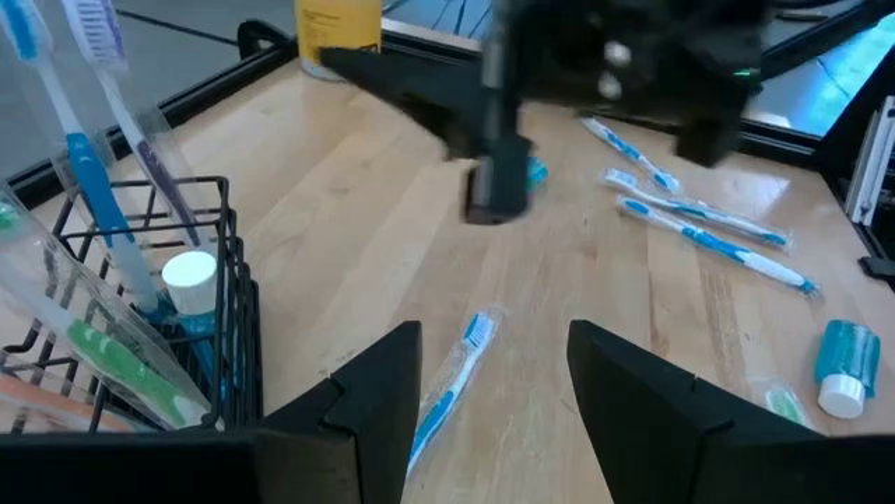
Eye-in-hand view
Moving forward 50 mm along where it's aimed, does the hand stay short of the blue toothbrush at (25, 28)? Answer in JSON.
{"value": true}
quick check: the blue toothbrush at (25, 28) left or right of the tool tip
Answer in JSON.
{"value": "left"}
